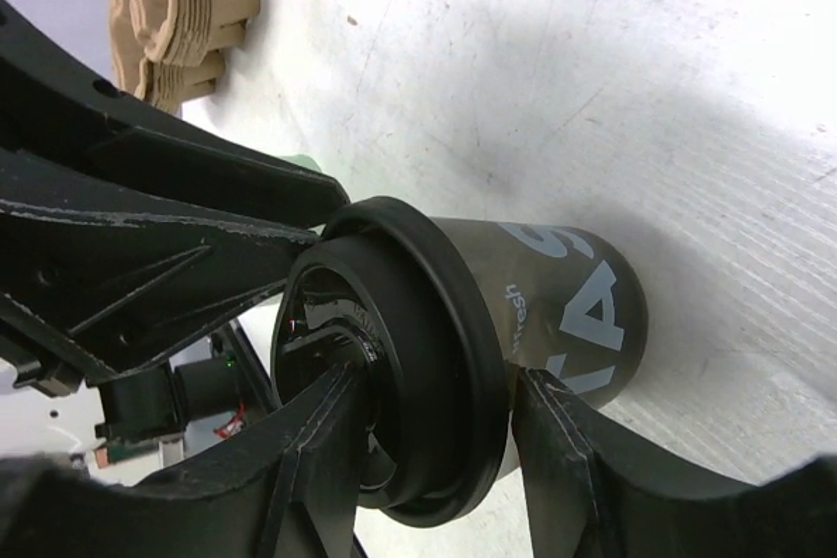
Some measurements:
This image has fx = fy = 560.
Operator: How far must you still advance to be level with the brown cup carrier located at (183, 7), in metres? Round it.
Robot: 0.31
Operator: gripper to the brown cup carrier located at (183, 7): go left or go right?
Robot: left
